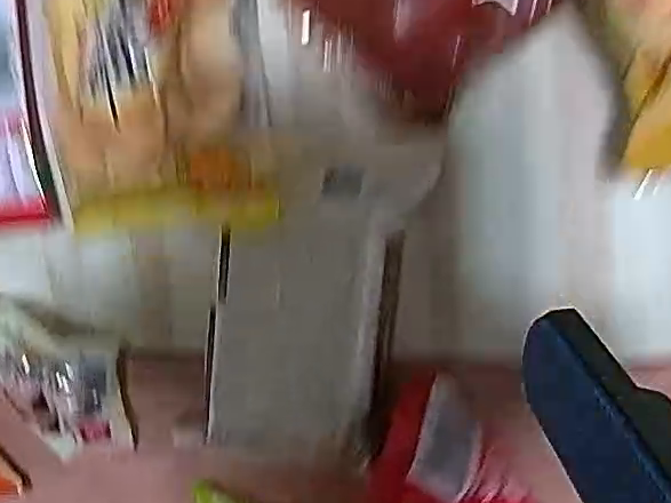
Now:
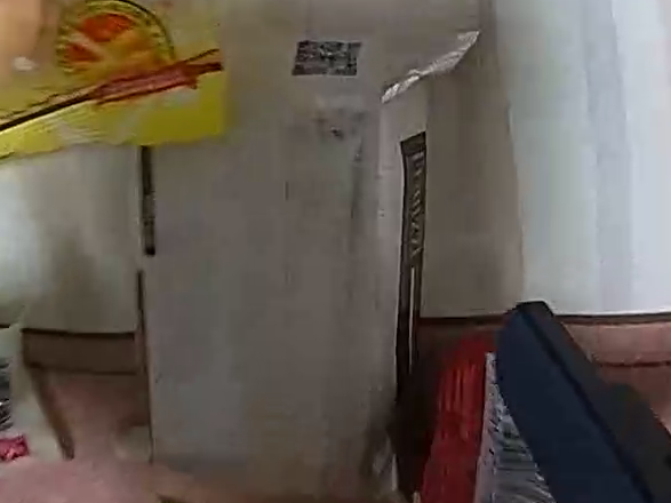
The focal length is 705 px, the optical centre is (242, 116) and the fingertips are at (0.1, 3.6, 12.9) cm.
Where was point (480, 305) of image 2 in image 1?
[428, 353]
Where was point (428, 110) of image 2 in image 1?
[404, 221]
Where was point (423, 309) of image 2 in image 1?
[392, 354]
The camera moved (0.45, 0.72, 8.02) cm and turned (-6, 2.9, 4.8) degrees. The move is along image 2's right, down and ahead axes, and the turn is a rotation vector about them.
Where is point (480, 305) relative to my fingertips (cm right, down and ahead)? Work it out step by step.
In image 1: (428, 353)
Lens distortion: noticeable, but triangulation still works here
Corrected for the turn = (428, 353) rotated by (6, -2.9, -4.8) degrees = (401, 257)
Shift in x = 401 - 480 = -79 px
Pixels from centre = 401 - 242 = 159 px
Depth = (focal length × move right - pixels from centre × move ahead) / shift = (705 × 0.45 - 159 × 8.02) / (-79) = (317.25 - 1275.18) / (-79) = -957.93 / (-79) = 12.1 cm
Right of the camera ≈ 4.4 cm
Down from the camera ≈ 3.5 cm
From the fingertips = (right, down, depth) - fingertips = (4.4, 3.5, 12.1) - (0.1, 3.6, 12.9) = (4.3, -0.1, -0.8) cm
Between the fingers? maybe
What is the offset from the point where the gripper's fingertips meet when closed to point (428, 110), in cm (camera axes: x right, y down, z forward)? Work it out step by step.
In image 1: (404, 221)
Lens distortion: small
Corrected for the turn = (404, 221) rotated by (6, -2.9, -4.8) degrees = (371, 134)
Shift in x = 371 - 428 = -57 px
Pixels from centre = 371 - 242 = 129 px
Depth = (focal length × move right - pixels from centre × move ahead) / shift = (705 × 0.45 - 129 × 8.02) / (-57) = (317.25 - 1034.58) / (-57) = -717.33 / (-57) = 12.6 cm
Right of the camera = (x - centre x) × depth / focal length = (428 - 242) × 12.6 / 705 = 3.3 cm
Down from the camera = (y - centre y) × depth / focal length = (110 - 116) × 12.6 / 705 = -0.1 cm
From the fingertips = (right, down, depth) - fingertips = (3.3, -0.1, 12.6) - (0.1, 3.6, 12.9) = (3.2, -3.7, -0.3) cm
Between the fingers? no
